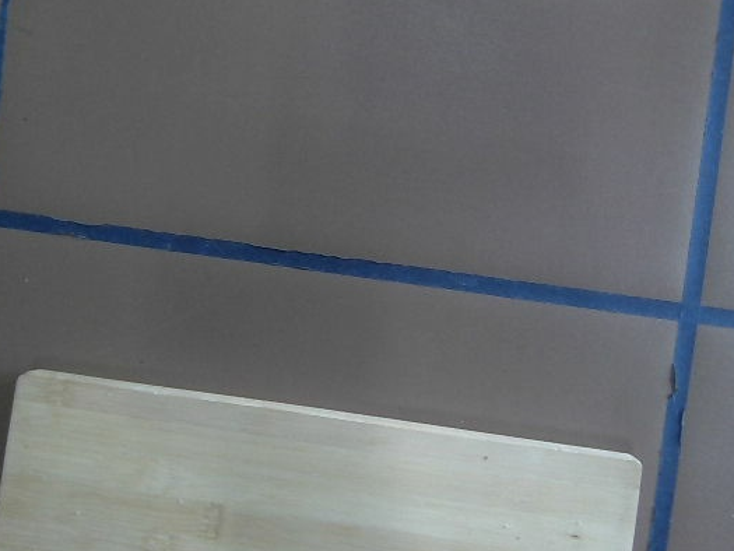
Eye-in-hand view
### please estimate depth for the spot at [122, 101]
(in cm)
37.3

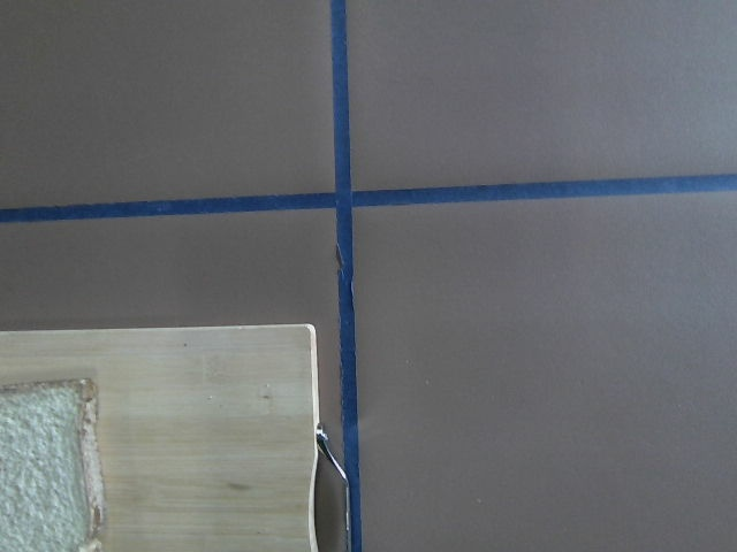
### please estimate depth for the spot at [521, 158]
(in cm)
33.8

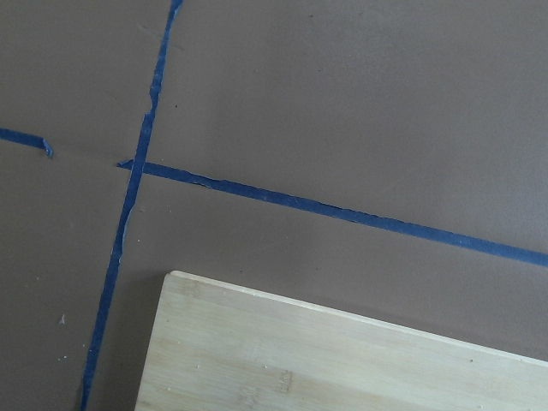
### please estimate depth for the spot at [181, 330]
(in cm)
32.7

